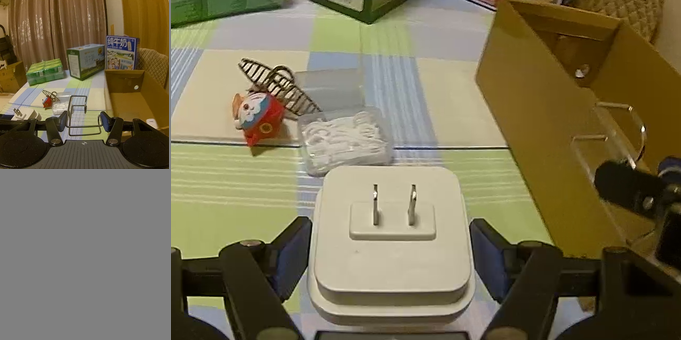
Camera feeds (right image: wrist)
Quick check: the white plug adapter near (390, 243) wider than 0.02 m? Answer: Yes.
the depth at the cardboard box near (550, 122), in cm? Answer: The cardboard box near (550, 122) sits about 34.4 cm away.
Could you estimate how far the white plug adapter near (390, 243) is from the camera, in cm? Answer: Depth: 12.2 cm.
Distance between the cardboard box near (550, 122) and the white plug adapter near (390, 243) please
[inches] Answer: roughly 10.6 in
